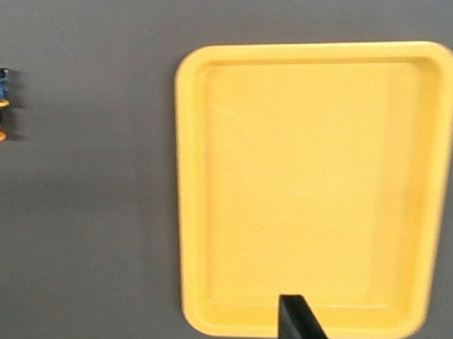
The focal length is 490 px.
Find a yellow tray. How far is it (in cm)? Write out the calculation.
Position in the image: (315, 146)
Endpoints: (179, 190), (444, 190)
Size in the image = 444 - 179 = 265 px
Real size: about 26.9 cm
Depth = focal length * real size / size in the image = 490 * 26.9 / 265 = 49.7 cm
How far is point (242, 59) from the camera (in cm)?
47.1
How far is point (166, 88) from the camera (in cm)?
51.6
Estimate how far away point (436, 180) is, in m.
0.486
